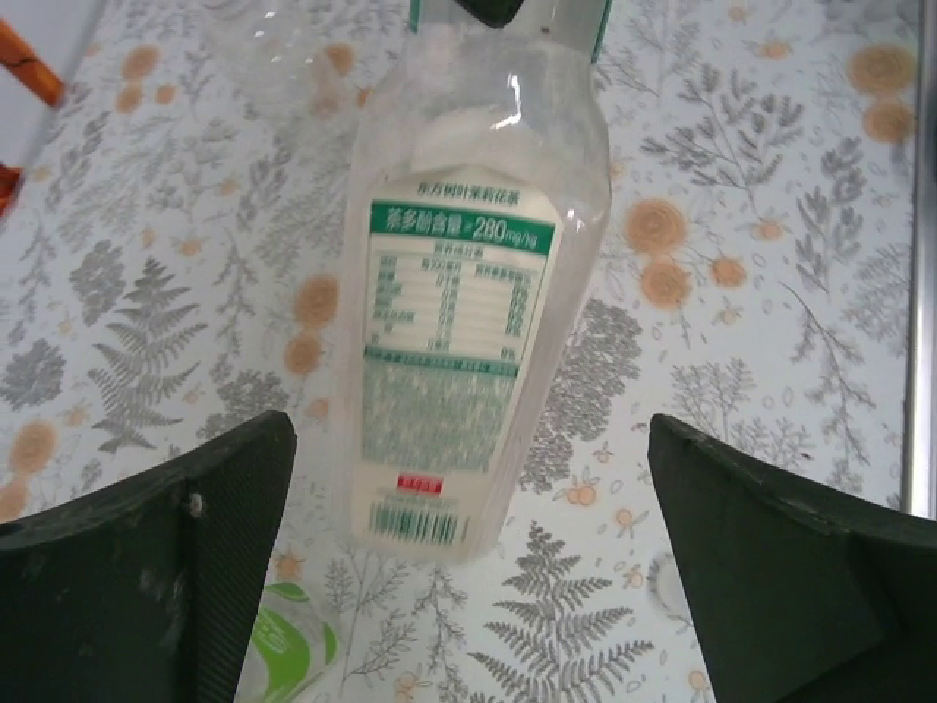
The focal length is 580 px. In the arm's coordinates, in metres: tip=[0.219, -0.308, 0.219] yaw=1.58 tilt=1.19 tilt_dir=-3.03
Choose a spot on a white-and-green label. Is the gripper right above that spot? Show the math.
White-and-green label: pixel (460, 293)
Going straight down, the gripper lands at: (467, 424)
Offset right in the image ≈ 0.006 m
Offset up in the image ≈ 0.024 m
Image right, in the arm's axes = (cos(yaw), sin(yaw)) = (cos(1.58), sin(1.58)) = (-0.009, 1.000)
Image up, in the arm's axes = (-sin(yaw), cos(yaw)) = (-1.000, -0.009)
Move = offset right × image right + offset up × image up = 0.006 × (-0.009, 1.000) + 0.024 × (-1.000, -0.009) = (-0.024, 0.006) m
New position = tip + move = (0.219, -0.308) + (-0.024, 0.006) = (0.195, -0.302) m
Distance to move = √((-0.024)² + 0.006²) = 0.025 m
Lined up (within 0.02 m)? 0.025 ≥ 0.02, so no
